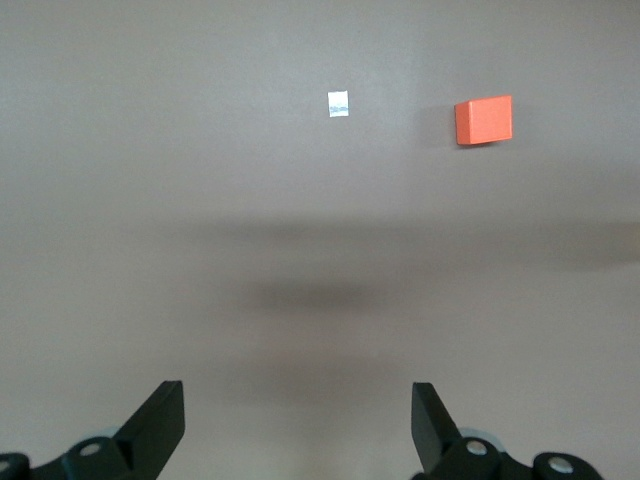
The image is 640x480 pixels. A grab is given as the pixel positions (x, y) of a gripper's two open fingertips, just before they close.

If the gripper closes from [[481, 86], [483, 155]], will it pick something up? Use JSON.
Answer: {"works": true}

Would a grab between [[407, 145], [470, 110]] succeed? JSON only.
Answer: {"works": false, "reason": "finger_hits_object"}

